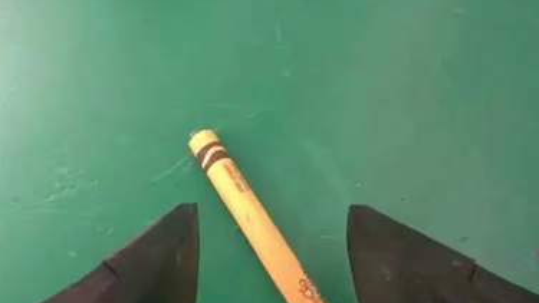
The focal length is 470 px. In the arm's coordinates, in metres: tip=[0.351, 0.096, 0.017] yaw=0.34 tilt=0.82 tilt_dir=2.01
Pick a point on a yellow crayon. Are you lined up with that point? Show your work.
Yellow crayon: pixel (263, 256)
Spot straight below the gripper: (277, 244)
Gap right in the image ≈ -0.003 m
Gap up in the image ≈ -0.003 m
Image right, in the arm's axes = (cos(yaw), sin(yaw)) = (cos(0.34), sin(0.34)) = (0.943, 0.333)
Image up, in the arm's axes = (-sin(yaw), cos(yaw)) = (-0.333, 0.943)
Move = gap right × image right + gap up × image up = -0.003 × (0.943, 0.333) + (-0.003) × (-0.333, 0.943) = (-0.002, -0.004) m
Goal = tip + move = (0.351, 0.096) + (-0.002, -0.004) = (0.349, 0.092) m
Distance to move = √((-0.002)² + (-0.004)²) = 0.004 m
Lined up (within 0.02 m)? 0.004 < 0.02, so yes
